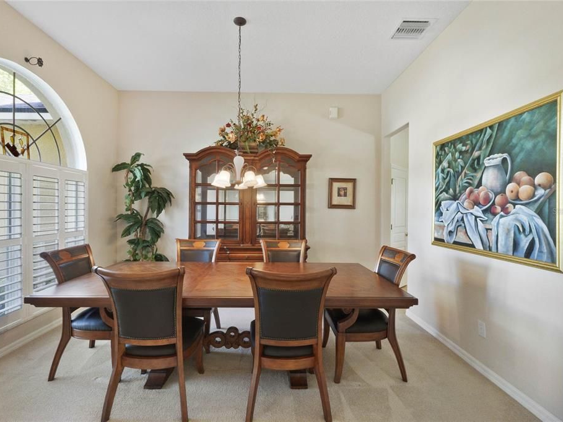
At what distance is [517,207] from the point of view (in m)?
1.85

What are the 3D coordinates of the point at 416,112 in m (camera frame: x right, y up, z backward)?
(1.51, 1.10, -3.11)

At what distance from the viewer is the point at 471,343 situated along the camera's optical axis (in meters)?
2.28

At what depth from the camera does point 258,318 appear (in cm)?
154

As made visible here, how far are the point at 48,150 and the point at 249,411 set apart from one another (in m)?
3.18

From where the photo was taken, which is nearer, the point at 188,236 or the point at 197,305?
the point at 197,305

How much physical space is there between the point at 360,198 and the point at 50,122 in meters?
3.93

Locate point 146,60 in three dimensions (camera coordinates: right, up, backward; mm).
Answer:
(-1546, 1722, -3026)

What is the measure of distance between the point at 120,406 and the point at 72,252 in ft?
3.94

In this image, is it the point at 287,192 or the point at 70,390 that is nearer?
the point at 70,390

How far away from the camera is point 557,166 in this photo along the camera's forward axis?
1614 millimetres

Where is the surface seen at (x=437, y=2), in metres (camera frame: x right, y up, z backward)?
(1.27, 1.71, -2.26)

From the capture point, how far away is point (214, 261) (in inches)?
106

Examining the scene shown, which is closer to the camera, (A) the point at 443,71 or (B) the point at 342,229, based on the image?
(A) the point at 443,71

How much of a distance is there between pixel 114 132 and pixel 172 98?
0.96 m

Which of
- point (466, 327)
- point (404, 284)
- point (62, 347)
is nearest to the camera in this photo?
point (62, 347)

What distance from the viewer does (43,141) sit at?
2729 mm

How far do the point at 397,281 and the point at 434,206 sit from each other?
117cm

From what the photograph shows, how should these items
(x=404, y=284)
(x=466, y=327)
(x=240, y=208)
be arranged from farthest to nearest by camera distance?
(x=404, y=284)
(x=240, y=208)
(x=466, y=327)

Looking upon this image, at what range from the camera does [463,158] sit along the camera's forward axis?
2.36m

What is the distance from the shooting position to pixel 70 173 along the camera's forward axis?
2932 millimetres

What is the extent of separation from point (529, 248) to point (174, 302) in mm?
2214

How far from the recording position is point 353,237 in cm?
404
